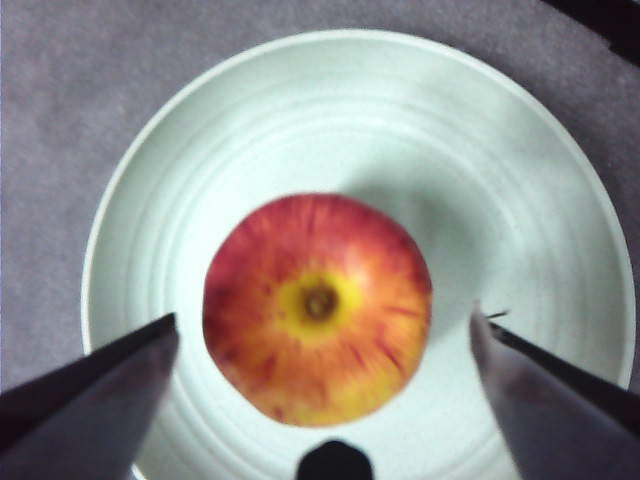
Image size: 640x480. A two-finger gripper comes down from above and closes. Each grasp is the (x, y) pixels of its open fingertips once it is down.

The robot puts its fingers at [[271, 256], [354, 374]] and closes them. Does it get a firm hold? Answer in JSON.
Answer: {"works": false, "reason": "too_narrow"}

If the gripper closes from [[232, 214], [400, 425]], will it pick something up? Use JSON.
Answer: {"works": true}

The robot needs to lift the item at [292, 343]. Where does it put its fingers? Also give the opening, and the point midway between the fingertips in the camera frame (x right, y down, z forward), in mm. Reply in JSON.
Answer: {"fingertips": [[286, 176], [374, 434]], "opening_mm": 89, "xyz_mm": [0, 20, 148]}

